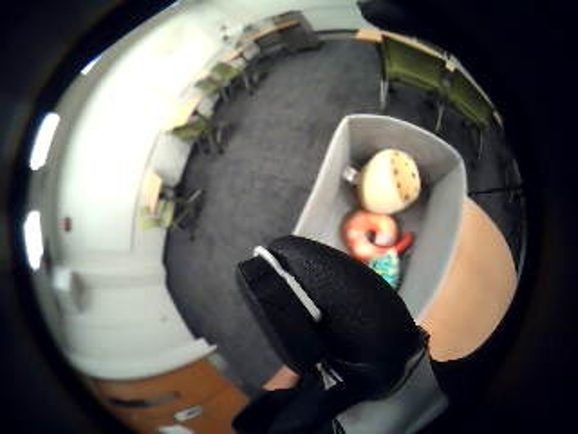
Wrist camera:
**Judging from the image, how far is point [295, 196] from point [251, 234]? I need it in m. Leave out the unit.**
0.459

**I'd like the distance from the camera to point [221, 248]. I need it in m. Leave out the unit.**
1.284

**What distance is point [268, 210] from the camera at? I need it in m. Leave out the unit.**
1.090

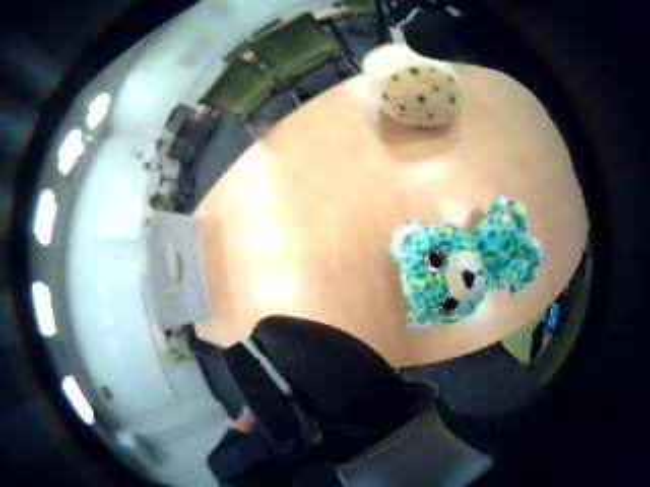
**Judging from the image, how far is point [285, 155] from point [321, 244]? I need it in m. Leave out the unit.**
0.155

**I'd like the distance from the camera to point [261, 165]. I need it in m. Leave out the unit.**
0.271

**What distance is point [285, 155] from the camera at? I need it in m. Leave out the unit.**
0.240

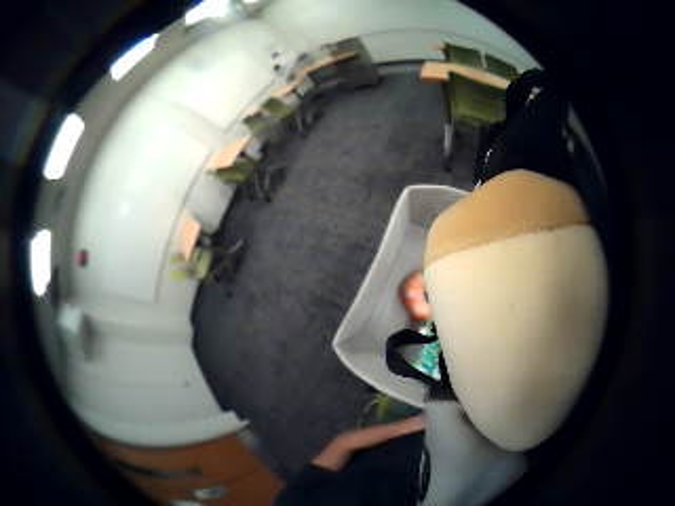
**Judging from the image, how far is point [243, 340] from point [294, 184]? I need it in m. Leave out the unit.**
1.711

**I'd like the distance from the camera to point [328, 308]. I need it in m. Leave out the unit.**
1.071

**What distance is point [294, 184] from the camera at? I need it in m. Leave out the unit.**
1.671

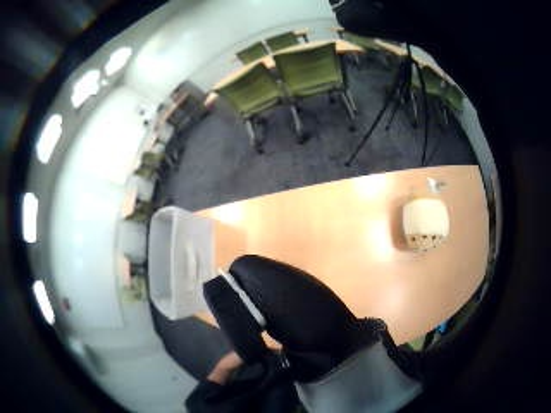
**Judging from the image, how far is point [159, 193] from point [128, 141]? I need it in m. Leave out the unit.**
1.117

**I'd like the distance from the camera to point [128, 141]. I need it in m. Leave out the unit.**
1.739

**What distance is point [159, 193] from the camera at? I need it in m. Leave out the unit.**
2.064

